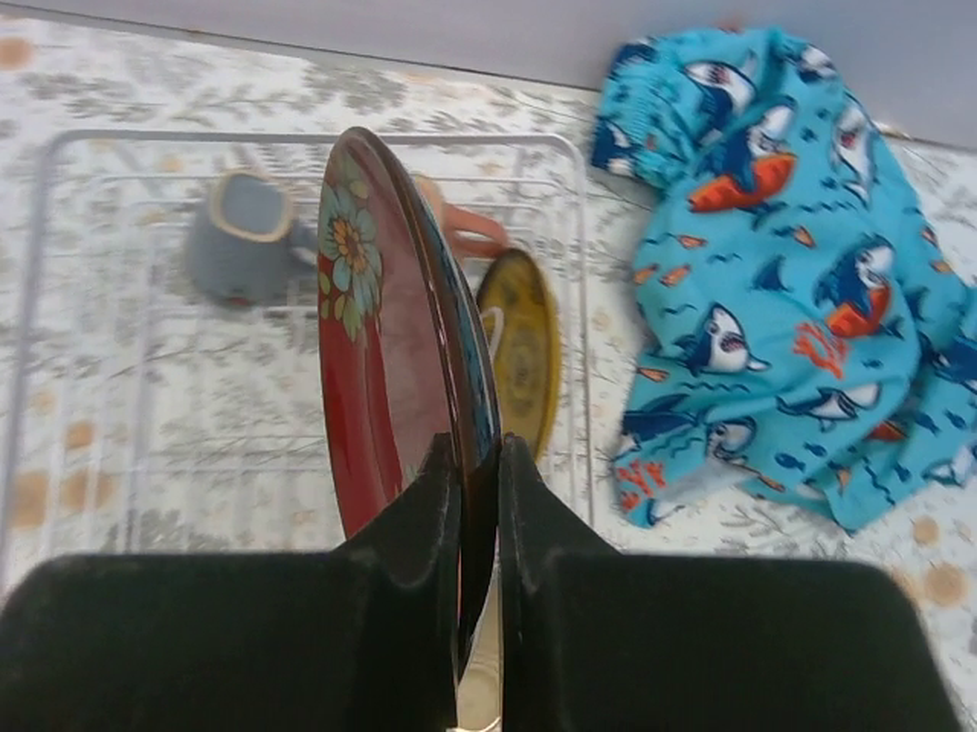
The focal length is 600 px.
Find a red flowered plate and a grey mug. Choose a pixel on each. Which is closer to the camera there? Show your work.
Red flowered plate: pixel (402, 339), depth ≈ 17.7 cm
Grey mug: pixel (249, 244), depth ≈ 33.7 cm
Depths: 17.7 < 33.7
Closer: red flowered plate
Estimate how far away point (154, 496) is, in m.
0.41
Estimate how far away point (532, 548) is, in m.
0.08
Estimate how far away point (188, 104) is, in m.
0.47
